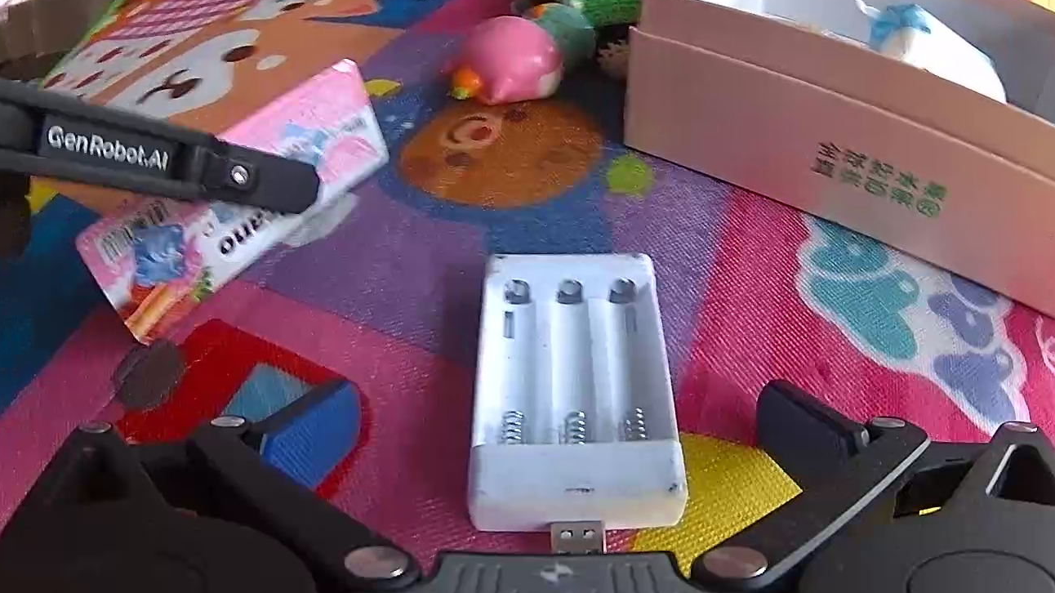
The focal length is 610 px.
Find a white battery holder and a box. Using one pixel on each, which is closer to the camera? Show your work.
White battery holder: at (576, 434), depth ≈ 12.6 cm
Box: at (1026, 194), depth ≈ 15.3 cm
Depths: 12.6 < 15.3
Closer to the camera: white battery holder
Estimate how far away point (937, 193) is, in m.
0.173
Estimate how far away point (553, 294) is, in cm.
15.2
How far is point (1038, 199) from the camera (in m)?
0.151
